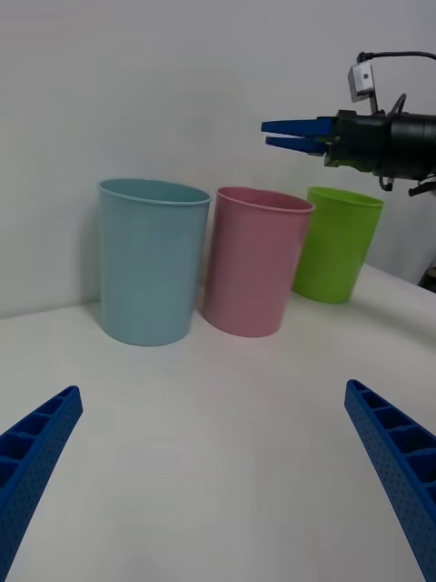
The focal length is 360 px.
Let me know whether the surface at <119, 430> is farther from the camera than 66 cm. No.
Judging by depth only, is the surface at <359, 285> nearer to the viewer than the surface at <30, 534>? No.
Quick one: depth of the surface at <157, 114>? 52.7 cm.
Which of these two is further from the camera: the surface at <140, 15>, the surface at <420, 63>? The surface at <420, 63>.
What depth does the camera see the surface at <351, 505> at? 33.6 cm.
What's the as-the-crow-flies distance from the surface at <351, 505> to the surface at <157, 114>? 54.8 cm.
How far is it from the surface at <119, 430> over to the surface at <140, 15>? 50.7 cm.
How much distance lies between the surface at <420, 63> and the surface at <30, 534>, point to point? 112.6 cm.
